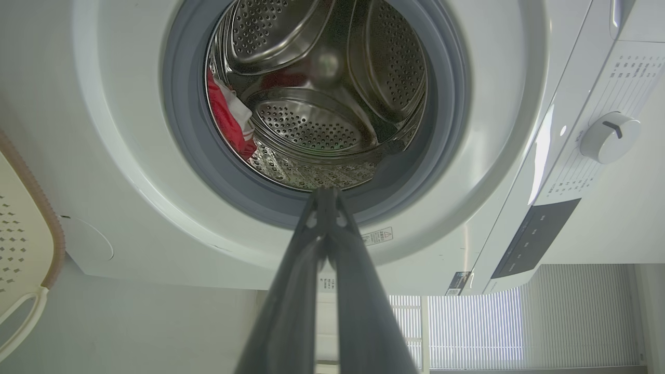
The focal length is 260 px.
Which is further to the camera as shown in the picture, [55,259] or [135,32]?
[55,259]

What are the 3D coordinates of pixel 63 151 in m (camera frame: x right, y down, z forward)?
(-0.341, -0.038, 0.312)

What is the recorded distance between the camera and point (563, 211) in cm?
34.6

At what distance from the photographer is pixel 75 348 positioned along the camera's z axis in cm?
47.0

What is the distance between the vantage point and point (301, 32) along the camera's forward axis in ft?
1.90

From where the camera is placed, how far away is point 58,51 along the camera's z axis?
24.6 centimetres

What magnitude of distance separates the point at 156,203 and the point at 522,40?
476mm

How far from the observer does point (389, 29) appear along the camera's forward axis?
1.848 feet

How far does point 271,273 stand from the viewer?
1.386 ft

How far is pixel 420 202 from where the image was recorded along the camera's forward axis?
13.92 inches

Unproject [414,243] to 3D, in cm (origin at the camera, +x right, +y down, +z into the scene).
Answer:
(12.5, 9.5, 38.3)

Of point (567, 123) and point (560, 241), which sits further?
point (560, 241)

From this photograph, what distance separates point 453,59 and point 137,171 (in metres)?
0.41

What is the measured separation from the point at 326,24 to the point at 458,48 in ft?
1.33

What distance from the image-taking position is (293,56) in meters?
0.60

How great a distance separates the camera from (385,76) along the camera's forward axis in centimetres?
61.3

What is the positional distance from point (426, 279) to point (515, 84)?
1.000ft

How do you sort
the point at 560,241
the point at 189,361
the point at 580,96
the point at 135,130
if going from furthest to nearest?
the point at 189,361 → the point at 560,241 → the point at 135,130 → the point at 580,96

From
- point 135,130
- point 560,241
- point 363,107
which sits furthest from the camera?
point 363,107

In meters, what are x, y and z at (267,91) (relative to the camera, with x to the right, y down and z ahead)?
(-0.163, -0.231, 0.659)

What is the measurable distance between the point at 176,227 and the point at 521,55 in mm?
475

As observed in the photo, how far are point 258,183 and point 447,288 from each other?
357mm
